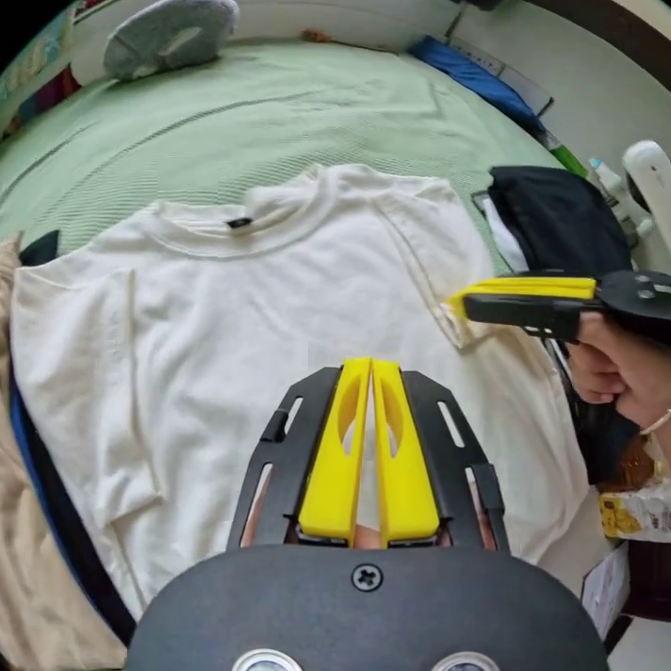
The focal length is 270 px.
Can you tell how far pixel (292, 253) is from the camera? Answer in a sentence. Answer: Pixel (292, 253) sits about 11.1 inches away.
Which one's nearer, pixel (549, 218) or pixel (421, 191)? Answer in a sentence. Answer: It's pixel (549, 218).
Report the depth value at pixel (400, 503). Tell me briefly. Answer: 2.4 inches, roughly.
Report the depth value at pixel (285, 219). Tell me briefly. Answer: 11.4 inches.
Pixel (584, 233) vs pixel (177, 445), which is nearer the lens? Answer in a sentence. Answer: That's pixel (177, 445).
Between pixel (177, 445) and pixel (400, 503), what's the distance? Tell me briefly. Answer: About 8.3 inches, straight-line.
